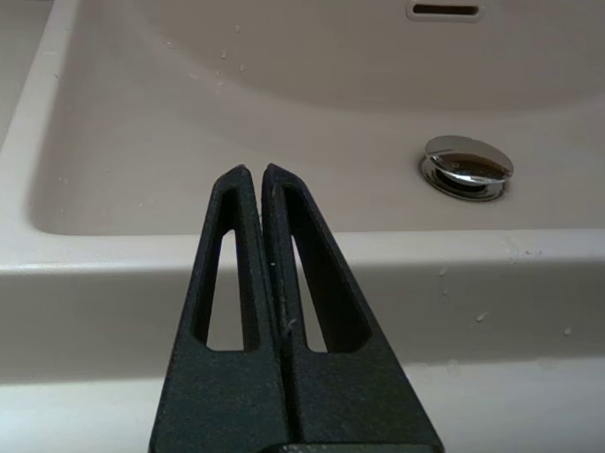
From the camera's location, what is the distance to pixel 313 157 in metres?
0.441

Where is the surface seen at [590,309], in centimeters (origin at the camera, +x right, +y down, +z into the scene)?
(10.0, 2.9, 21.7)

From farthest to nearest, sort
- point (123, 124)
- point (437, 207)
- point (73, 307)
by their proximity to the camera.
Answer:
point (437, 207) > point (123, 124) > point (73, 307)

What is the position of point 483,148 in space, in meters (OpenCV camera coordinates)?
(0.141, -0.064, 0.472)

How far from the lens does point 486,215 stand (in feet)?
1.381

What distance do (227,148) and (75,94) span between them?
0.488ft

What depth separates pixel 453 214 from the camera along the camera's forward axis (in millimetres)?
419

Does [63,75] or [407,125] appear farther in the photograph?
[407,125]

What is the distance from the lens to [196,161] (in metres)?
0.366

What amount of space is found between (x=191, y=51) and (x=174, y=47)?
0.048 ft

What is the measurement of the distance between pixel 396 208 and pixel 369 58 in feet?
0.516

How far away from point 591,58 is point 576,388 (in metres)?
0.405

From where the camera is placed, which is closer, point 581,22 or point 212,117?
point 212,117

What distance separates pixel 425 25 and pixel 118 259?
412mm

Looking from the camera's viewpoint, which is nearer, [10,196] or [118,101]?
[10,196]

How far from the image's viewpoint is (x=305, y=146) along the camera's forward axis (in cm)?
44.9

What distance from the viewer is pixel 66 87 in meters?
0.252

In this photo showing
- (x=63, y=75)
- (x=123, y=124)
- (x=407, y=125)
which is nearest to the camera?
(x=63, y=75)

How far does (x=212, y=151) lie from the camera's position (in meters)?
0.387

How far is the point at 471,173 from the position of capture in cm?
44.5

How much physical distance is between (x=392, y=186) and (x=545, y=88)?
0.203 metres

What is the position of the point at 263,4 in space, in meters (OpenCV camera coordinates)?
(-0.032, -0.182, 0.448)

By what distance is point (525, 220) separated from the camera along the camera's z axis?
1.371ft
